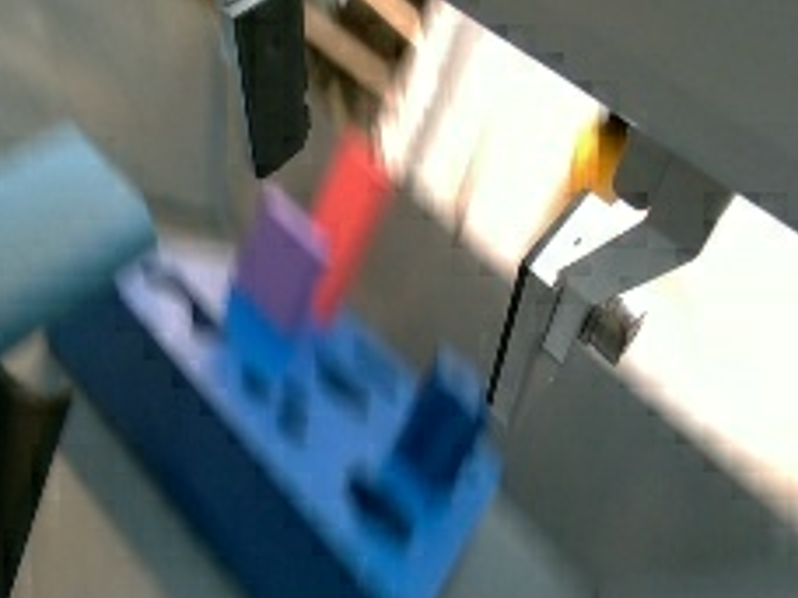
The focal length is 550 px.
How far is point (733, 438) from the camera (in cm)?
51.1
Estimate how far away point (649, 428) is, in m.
0.488
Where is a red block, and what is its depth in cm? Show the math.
Pixel: (351, 208)
Endpoints: (312, 216), (370, 241)
Apparent size = √((370 - 312)² + (241 - 216)²) = 63 px
Real size ≈ 4.7 cm
Distance = focal length · real size / apparent size = 550 · 4.7 / 63 = 41.0 cm
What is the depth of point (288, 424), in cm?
29.1
